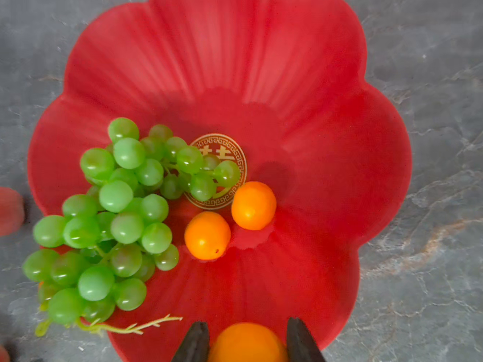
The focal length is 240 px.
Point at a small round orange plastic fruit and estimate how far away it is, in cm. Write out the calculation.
Location: (254, 204)
Edges: (248, 229), (259, 182)
Apparent size = sqrt((259 - 248)^2 + (229 - 182)^2) = 48 px
Physical size ≈ 3.1 cm
Depth = focal length * physical size / apparent size = 240 * 3.1 / 48 = 15.5 cm
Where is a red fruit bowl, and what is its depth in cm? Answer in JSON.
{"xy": [240, 59], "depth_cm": 19.3}
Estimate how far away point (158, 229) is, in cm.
15.0
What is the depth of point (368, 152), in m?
0.141
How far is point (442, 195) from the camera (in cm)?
16.7
